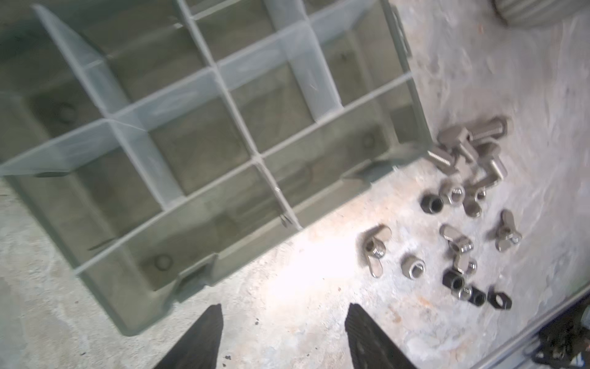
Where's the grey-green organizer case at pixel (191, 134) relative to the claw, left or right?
left
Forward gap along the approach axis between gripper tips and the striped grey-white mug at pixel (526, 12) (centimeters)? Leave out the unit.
23.6
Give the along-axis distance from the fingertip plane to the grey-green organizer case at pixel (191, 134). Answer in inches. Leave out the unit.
5.3
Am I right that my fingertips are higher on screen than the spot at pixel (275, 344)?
yes
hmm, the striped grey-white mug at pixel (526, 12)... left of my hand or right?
right
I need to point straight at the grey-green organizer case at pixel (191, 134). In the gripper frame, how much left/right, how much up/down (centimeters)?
8.5 to the left; 4.9 up
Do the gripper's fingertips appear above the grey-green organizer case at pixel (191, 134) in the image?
no
